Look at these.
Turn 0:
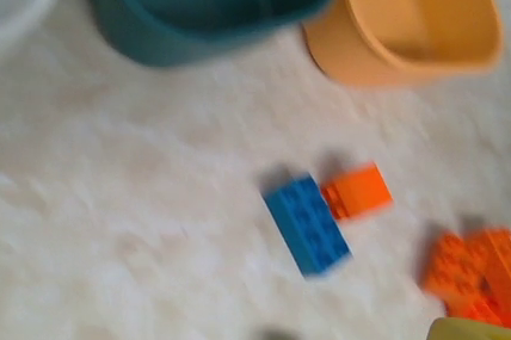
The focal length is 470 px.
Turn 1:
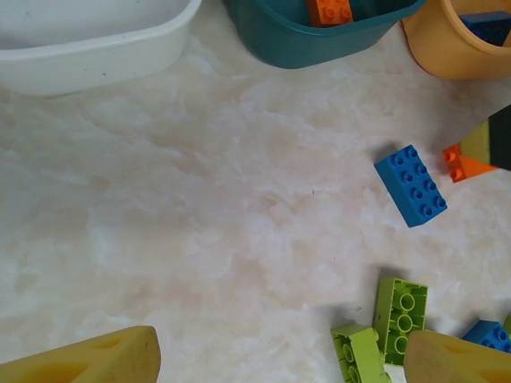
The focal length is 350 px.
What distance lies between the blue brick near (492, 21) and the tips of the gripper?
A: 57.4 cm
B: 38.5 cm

B

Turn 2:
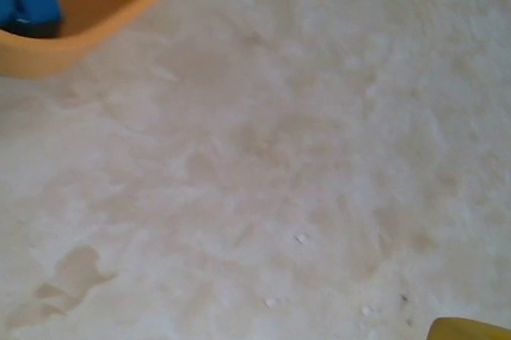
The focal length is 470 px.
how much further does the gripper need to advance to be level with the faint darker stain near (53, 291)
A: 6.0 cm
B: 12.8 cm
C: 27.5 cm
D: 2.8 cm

B

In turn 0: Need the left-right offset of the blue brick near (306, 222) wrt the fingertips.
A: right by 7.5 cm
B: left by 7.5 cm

A

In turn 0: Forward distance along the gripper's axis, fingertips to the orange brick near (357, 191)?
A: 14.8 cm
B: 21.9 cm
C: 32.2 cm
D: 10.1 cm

B

